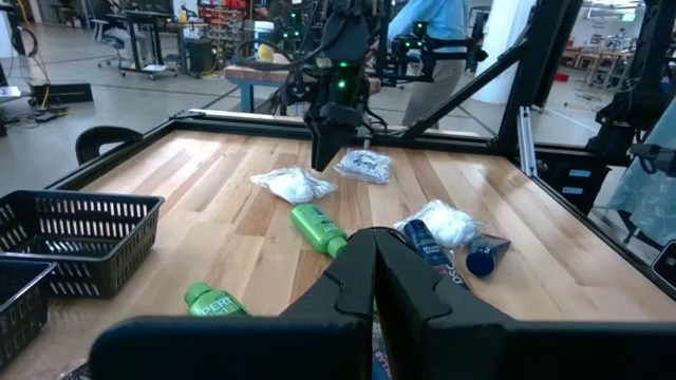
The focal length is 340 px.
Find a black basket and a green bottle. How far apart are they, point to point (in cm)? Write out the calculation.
Black basket: at (86, 231), depth: about 37.1 cm
Green bottle: at (327, 236), depth: about 37.8 cm
Difference across the image: about 26.5 cm
Depth difference = 37.8 - 37.1 = 0.7 cm
Straight-line distance = sqrt(difference across the image^2 + depth difference^2) = sqrt(26.5^2 + 0.7^2) = 26.5 cm
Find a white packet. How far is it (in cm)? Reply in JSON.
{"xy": [292, 184], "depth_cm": 49.5}
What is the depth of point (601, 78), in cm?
357.9
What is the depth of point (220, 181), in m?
0.54
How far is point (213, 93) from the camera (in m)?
3.88
